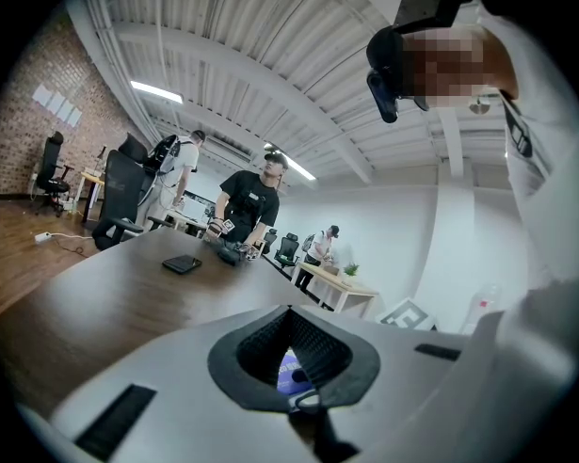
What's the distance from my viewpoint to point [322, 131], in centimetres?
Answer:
182.8
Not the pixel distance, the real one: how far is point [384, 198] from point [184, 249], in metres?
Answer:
2.864
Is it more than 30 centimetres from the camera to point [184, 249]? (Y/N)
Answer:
Y.
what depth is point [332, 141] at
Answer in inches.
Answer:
75.9
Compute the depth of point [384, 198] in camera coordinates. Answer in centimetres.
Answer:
226.6
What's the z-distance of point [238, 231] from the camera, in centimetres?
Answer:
111.2
